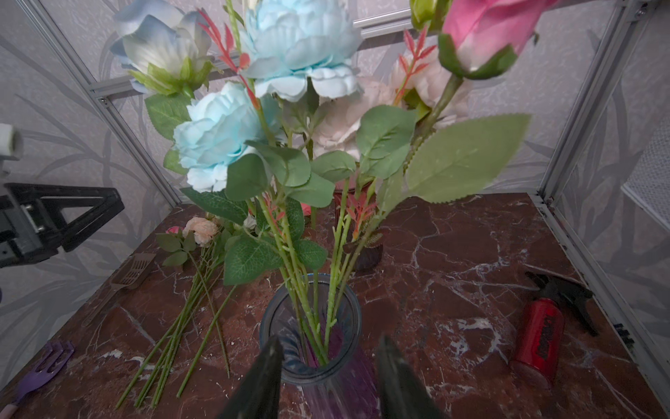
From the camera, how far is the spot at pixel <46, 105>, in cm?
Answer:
60.8
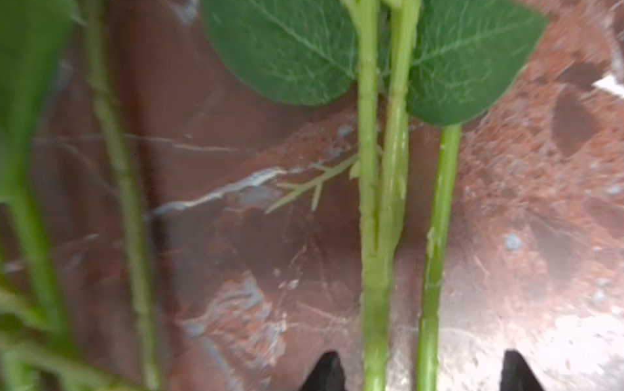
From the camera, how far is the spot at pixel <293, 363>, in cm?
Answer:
13.9
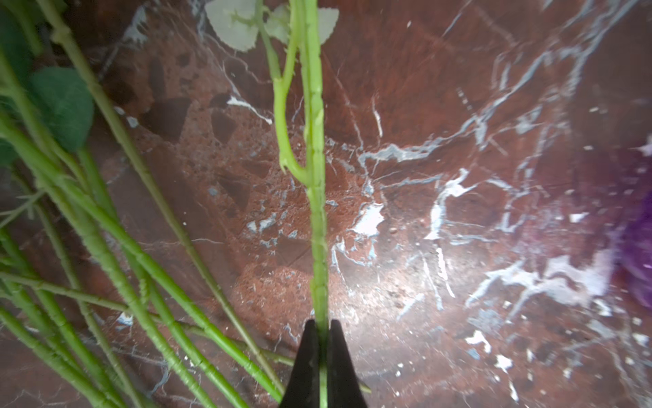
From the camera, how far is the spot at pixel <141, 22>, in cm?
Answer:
12.4
